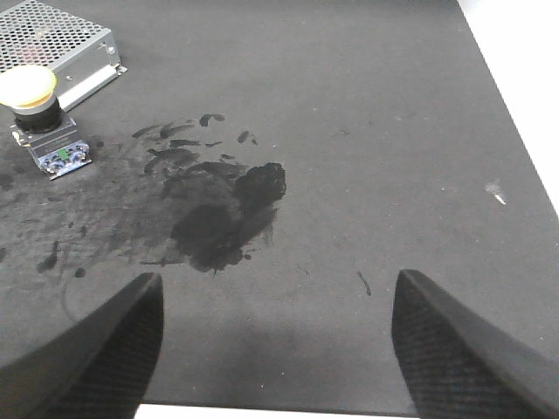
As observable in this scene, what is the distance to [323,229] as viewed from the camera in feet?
1.01

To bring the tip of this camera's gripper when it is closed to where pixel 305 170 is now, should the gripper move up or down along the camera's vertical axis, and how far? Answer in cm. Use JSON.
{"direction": "up", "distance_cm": 5.0}

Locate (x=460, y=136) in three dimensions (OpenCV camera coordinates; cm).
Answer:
(15.5, -5.0, 37.2)

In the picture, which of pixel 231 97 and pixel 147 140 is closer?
pixel 147 140

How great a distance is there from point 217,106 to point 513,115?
0.869 ft

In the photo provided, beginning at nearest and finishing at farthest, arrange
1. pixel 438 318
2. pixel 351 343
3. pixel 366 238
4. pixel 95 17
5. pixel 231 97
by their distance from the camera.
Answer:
pixel 438 318 → pixel 351 343 → pixel 366 238 → pixel 231 97 → pixel 95 17

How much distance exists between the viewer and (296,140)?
14.37 inches

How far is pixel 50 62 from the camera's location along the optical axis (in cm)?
36.0

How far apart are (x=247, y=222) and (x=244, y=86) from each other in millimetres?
158

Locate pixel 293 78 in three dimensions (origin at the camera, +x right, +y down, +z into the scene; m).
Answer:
(0.014, -0.113, 0.419)

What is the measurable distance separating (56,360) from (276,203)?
9.83 inches

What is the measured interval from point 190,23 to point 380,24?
21.1cm

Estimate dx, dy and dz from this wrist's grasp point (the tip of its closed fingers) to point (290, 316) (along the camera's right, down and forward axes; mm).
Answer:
(6, 44, 145)

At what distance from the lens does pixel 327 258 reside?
29.2 cm

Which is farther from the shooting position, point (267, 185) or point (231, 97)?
point (231, 97)

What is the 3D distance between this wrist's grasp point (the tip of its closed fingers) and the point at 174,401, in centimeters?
15.0

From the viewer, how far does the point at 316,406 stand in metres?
0.23

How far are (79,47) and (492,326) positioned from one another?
388 mm

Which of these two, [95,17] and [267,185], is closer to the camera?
[267,185]

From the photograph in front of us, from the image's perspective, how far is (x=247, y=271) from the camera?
0.28 meters

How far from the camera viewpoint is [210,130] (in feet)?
1.21

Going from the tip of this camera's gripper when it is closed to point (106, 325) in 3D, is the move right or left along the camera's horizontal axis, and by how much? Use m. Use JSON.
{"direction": "left", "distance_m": 0.035}

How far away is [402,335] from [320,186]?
0.22 meters

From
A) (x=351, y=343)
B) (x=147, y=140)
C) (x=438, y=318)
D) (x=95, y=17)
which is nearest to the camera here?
(x=438, y=318)

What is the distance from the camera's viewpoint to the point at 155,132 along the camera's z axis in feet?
1.20

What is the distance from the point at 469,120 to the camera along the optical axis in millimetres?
385

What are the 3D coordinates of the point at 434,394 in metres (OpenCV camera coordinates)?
(0.034, 0.044, 0.096)
